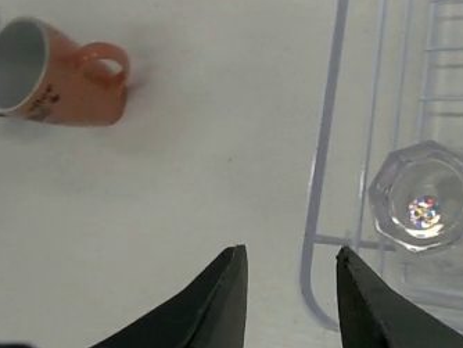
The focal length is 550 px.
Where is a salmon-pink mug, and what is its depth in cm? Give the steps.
Position in the image: (83, 89)
Endpoints: (45, 121), (62, 32)
Size in the image = √((62 − 45)² + (121 − 32)²) = 91 px
True size ≈ 6.1 cm
Depth = focal length × true size ÷ size in the image = 550 × 6.1 ÷ 91 = 36.9 cm
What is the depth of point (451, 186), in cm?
21.6
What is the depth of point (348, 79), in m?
0.348
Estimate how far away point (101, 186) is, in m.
0.429
